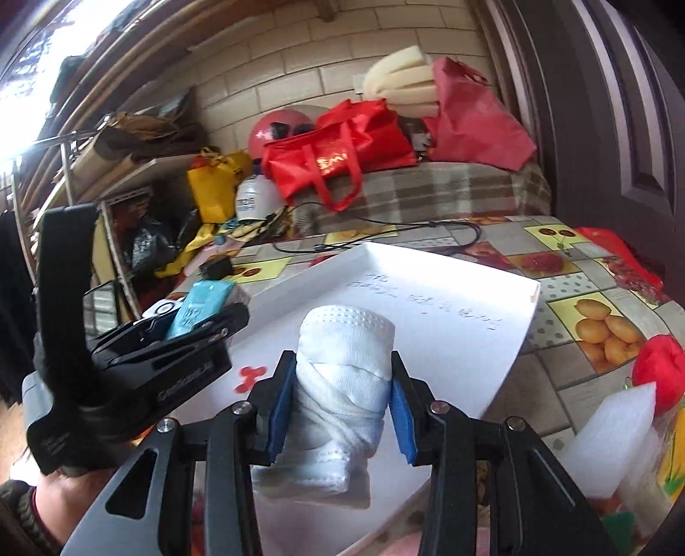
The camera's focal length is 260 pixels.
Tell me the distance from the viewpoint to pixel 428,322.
I'd say 248 millimeters.
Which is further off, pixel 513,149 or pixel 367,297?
The more distant is pixel 513,149.
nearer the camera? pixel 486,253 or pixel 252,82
Going with pixel 486,253.
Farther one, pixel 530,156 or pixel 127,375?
I'd go with pixel 530,156.
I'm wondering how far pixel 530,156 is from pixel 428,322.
I get 559 millimeters.
